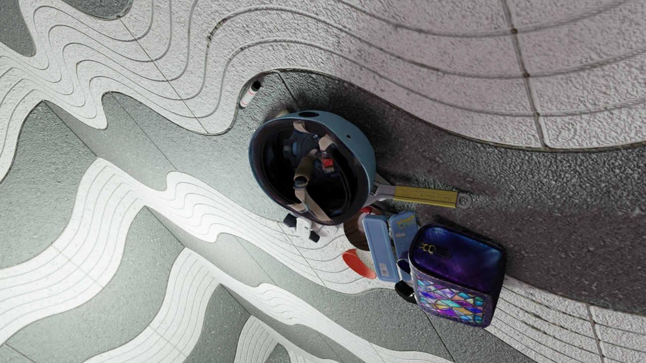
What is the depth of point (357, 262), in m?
1.365
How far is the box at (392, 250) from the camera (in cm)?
108.9
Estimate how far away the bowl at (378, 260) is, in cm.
121.7
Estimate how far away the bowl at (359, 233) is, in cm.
115.1
